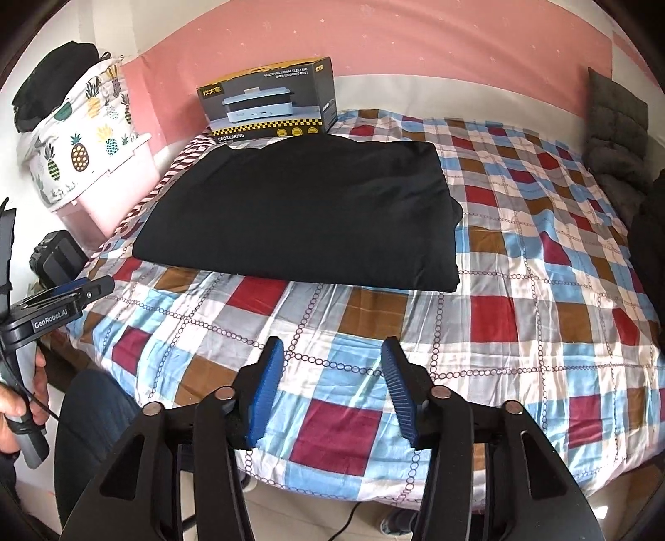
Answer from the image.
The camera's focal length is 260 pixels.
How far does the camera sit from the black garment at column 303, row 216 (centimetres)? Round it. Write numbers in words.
thirty-one centimetres
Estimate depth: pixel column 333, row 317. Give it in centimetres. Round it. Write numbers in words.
thirty-one centimetres
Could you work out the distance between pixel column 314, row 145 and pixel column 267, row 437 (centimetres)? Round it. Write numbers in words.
forty-four centimetres
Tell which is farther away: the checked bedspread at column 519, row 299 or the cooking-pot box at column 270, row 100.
the cooking-pot box
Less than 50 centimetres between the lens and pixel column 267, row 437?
yes
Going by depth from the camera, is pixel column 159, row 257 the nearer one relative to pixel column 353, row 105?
yes
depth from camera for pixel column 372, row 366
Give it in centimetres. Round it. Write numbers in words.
twenty-six centimetres
